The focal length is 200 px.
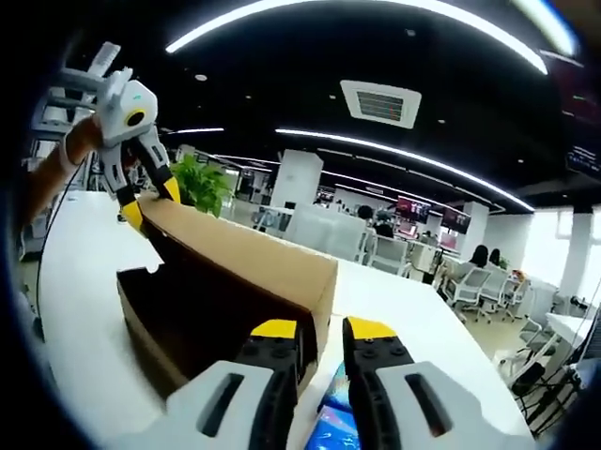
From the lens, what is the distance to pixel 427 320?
51.6cm

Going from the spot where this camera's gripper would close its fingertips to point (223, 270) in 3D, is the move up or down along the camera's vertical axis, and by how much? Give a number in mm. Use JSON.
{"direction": "up", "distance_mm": 32}

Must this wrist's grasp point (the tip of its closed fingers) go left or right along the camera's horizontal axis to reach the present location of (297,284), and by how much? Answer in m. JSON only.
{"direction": "left", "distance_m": 0.021}

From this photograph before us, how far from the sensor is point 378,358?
0.068 meters

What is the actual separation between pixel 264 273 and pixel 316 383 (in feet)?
0.819

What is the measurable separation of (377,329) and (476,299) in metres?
3.024

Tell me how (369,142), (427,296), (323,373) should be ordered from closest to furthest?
(323,373), (427,296), (369,142)

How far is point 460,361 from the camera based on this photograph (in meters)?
0.298

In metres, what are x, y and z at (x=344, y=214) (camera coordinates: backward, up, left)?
(-1.210, 0.091, -0.179)

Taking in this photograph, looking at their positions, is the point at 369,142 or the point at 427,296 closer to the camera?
the point at 427,296

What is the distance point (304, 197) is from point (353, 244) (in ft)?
11.806

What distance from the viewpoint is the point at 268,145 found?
4569 mm

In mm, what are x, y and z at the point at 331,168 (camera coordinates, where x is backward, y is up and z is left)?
(-4727, 1499, -396)

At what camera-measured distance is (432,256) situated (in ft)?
14.615

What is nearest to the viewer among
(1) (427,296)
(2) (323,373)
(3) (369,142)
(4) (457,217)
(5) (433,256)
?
(2) (323,373)

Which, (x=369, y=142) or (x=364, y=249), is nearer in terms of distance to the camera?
(x=364, y=249)

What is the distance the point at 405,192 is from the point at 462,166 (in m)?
1.637

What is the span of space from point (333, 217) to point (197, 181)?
80.7 cm

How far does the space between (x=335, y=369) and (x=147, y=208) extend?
36.2cm

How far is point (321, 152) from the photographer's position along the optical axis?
465.1 centimetres

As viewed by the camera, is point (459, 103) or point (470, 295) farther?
point (470, 295)

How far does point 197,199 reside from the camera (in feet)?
2.199

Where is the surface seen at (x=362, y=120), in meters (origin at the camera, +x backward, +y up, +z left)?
(-2.923, 1.835, -0.793)

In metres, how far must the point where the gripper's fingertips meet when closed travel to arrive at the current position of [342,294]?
0.505

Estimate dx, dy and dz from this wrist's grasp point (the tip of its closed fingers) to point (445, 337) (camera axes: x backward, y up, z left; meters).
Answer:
(-0.284, -0.257, -0.362)

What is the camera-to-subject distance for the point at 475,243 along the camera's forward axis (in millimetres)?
4146

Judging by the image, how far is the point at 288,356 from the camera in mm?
66
